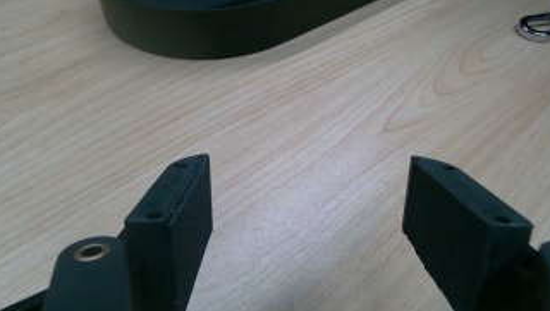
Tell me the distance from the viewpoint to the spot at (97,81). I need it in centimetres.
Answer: About 20.8 cm.
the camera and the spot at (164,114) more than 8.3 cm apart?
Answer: Yes.
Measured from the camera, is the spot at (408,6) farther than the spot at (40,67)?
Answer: Yes.
